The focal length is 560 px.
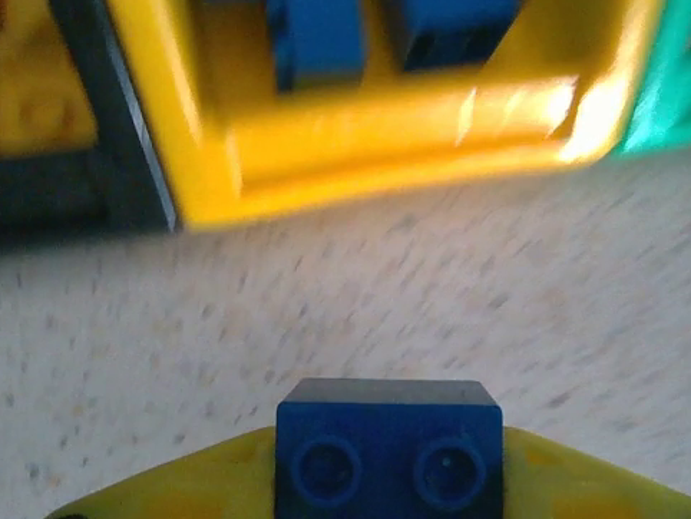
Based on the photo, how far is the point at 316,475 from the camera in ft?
0.25

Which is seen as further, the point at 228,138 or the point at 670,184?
the point at 670,184

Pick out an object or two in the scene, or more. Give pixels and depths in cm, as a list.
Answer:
- blue lego (387, 478): 7.5 cm

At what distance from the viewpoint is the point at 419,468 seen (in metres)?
0.07

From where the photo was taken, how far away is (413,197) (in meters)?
0.18

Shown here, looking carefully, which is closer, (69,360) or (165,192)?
(165,192)

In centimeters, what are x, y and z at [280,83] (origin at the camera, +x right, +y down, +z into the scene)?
(-1.8, -4.9, 15.6)

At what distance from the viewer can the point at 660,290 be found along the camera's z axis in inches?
7.18

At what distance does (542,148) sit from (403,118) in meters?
0.04

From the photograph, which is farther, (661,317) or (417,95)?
(661,317)

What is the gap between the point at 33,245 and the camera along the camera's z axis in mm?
138

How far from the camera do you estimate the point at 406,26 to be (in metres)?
0.15

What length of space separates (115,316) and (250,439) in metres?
0.10

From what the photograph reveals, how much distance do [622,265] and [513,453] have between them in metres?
0.13

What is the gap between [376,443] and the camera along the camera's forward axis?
0.08 metres

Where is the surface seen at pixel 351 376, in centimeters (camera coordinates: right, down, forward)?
(0.2, 3.6, 17.1)

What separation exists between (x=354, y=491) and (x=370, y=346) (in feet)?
0.33

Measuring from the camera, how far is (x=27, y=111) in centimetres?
16.0
